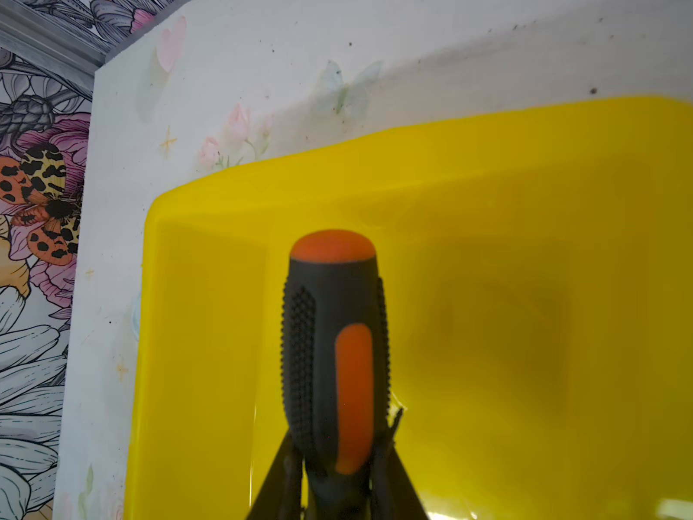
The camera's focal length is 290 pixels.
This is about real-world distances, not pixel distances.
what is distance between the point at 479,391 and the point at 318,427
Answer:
From the point at 479,391 to the point at 318,427 it is 8.4 centimeters.
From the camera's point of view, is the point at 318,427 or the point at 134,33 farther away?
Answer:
Comparing how far the point at 134,33 and the point at 318,427 are from the camera, the farther is the point at 134,33.
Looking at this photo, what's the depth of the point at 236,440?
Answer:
The point at 236,440 is at a depth of 17.3 centimeters.
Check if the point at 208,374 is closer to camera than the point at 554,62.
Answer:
no
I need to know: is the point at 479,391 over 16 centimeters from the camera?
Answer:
no
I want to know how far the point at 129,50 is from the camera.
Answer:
Along the camera's viewing axis, the point at 129,50 is 34.1 centimeters out.
